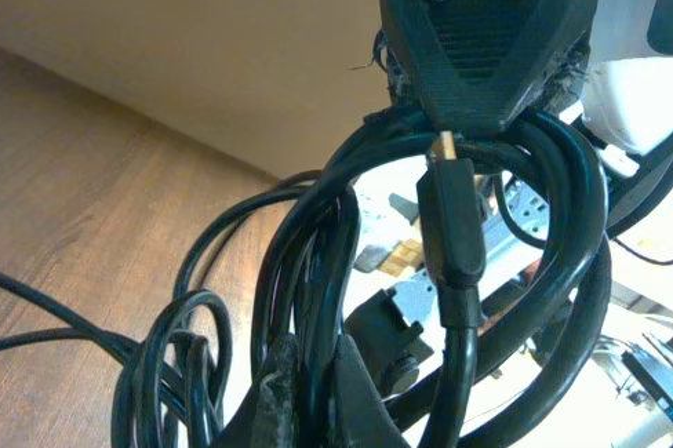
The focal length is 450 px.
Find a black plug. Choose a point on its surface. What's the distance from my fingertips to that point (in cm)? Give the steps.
Where the fingertips would meet: at (317, 359), depth ≈ 9.5 cm
Black plug: at (451, 222), depth ≈ 9.0 cm
Ahead = object depth − fingertip depth = 9.0 − 9.5 = -0.5 cm
Right of the fingertips ≈ 2.7 cm
Down from the fingertips ≈ -2.9 cm
Straight-line distance = √(ahead² + right² + down²) = √((-0.5)² + 2.7² + (-2.9)²) = 4.0 cm
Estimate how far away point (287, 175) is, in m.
1.005
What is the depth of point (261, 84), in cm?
90.8
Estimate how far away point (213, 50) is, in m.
0.871
